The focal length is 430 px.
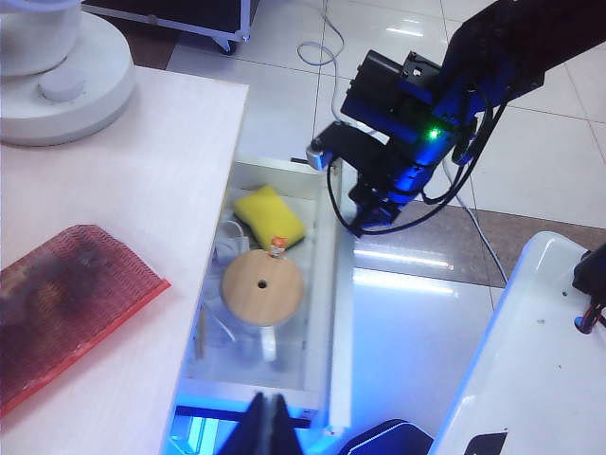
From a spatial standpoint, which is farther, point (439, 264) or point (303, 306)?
point (439, 264)

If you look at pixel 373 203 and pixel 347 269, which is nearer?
pixel 373 203

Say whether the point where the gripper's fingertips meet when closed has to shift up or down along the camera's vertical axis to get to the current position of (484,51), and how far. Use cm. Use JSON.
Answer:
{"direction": "up", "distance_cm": 16.9}

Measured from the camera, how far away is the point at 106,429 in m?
0.352

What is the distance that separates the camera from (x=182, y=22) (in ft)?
5.578

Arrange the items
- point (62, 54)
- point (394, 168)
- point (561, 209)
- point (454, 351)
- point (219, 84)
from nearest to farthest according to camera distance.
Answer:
point (394, 168)
point (62, 54)
point (219, 84)
point (454, 351)
point (561, 209)

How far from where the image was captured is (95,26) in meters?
0.548

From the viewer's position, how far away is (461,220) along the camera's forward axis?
1.521 m

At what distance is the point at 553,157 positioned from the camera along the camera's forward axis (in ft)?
5.824

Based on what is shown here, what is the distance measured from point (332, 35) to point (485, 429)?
1952mm

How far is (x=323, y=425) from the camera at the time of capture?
0.434 metres

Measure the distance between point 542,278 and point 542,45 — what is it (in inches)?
12.09

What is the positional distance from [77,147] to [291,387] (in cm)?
38.6

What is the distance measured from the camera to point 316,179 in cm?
68.2

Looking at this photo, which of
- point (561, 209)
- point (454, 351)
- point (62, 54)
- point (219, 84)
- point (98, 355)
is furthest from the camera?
point (561, 209)

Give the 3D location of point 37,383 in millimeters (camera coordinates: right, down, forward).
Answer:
(-220, 124, 347)

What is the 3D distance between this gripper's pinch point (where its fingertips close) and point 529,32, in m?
0.315

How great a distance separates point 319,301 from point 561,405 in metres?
0.284

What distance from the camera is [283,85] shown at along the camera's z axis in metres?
1.797

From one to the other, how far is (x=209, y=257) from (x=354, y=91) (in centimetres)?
22.5

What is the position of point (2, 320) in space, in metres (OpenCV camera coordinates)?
(-0.256, 0.076, 0.357)

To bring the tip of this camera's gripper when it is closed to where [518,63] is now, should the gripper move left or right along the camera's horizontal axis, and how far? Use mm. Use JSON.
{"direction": "right", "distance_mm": 161}

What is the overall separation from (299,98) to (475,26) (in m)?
1.496

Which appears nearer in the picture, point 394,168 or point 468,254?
point 394,168

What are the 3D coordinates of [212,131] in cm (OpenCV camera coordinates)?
(-12.6, -12.4, 54.9)

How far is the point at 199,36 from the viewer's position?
1.887m

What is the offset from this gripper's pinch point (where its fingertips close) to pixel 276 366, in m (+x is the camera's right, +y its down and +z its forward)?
(-0.036, 0.137, 0.453)
